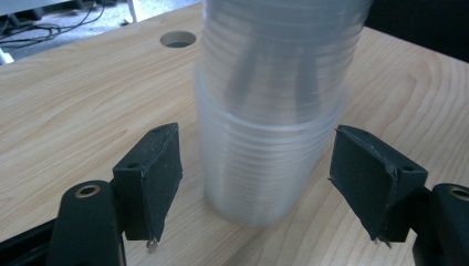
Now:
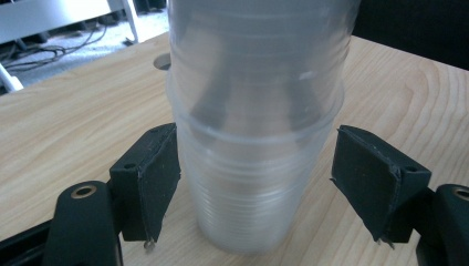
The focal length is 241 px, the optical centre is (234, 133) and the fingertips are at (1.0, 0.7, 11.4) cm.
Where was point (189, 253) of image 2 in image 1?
[199, 219]
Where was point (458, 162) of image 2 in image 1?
[456, 147]
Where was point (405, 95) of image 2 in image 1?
[408, 83]
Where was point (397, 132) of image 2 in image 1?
[399, 118]
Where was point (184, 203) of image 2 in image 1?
[193, 173]
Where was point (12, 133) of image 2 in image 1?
[17, 101]
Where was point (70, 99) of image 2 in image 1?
[75, 70]
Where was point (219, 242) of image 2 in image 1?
[226, 213]
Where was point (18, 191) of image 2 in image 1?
[27, 156]
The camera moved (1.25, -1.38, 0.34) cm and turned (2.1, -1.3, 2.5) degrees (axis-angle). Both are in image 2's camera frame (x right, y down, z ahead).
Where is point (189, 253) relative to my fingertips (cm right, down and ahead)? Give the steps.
Same point in image 1: (199, 219)
Lens distortion: small
Without the rotation = (199, 219) rotated by (-2.1, 1.3, -2.5) degrees = (208, 230)
Shift in y = 230 − 253 = -23 px
Pixels from centre = 230 − 133 = 97 px
Depth = (focal length × move down − pixels from centre × move ahead) / shift = (241 × (-1.38) − 97 × 0.34) / (-23) = (-332.58 − 32.98) / (-23) = -365.56 / (-23) = 15.9 cm
Right of the camera = (x − centre x) × depth / focal length = (189 − 234) × 15.9 / 241 = -3.0 cm
Down from the camera = (y − centre y) × depth / focal length = (253 − 133) × 15.9 / 241 = 7.9 cm
Offset = (right, down, depth) − fingertips = (-3.0, 7.9, 15.9) − (1.0, 0.7, 11.4) = (-4.0, 7.2, 4.5) cm
Between the fingers? no
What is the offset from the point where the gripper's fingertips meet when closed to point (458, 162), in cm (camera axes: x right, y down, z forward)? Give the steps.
Same point in image 1: (456, 147)
Lens distortion: small
Without the rotation = (456, 147) rotated by (-2.1, 1.3, -2.5) degrees = (467, 146)
Shift in y = 146 − 162 = -16 px
Pixels from centre = 146 − 133 = 13 px
Depth = (focal length × move down − pixels from centre × move ahead) / shift = (241 × (-1.38) − 13 × 0.34) / (-16) = (-332.58 − 4.42) / (-16) = -337 / (-16) = 21.1 cm
Right of the camera ≈ 19.8 cm
Down from the camera ≈ 2.6 cm
Offset = (right, down, depth) − fingertips = (19.8, 2.6, 21.1) − (1.0, 0.7, 11.4) = (18.8, 1.9, 9.7) cm
Between the fingers? no
